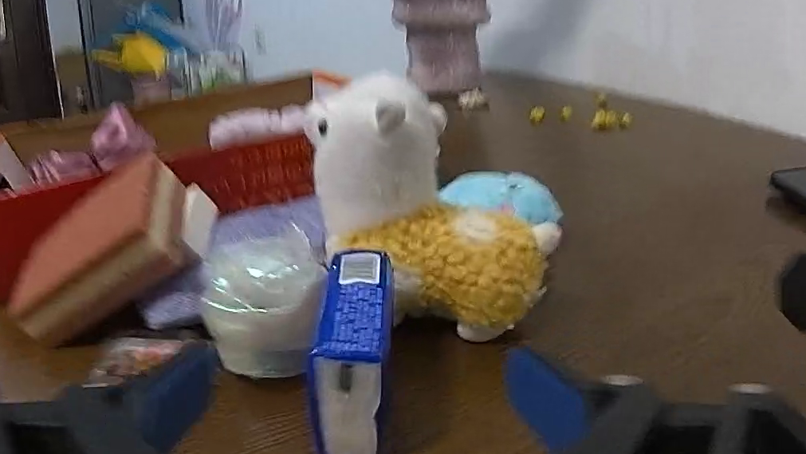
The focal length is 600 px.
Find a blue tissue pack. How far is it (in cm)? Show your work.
Location: (351, 357)
Edges: (308, 354), (387, 361)
Apparent size = √((387 − 308)² + (361 − 354)²) = 79 px
Actual size ≈ 2.6 cm
Depth = focal length × actual size / apparent size = 600 × 2.6 / 79 = 19.7 cm
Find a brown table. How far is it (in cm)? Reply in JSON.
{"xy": [643, 230], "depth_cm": 37.3}
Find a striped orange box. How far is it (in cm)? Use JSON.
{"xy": [101, 258], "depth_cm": 26.1}
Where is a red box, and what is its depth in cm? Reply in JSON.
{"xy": [246, 170], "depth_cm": 37.0}
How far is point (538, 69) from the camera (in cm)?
94.4
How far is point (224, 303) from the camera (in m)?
0.243
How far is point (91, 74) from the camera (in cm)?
294.7
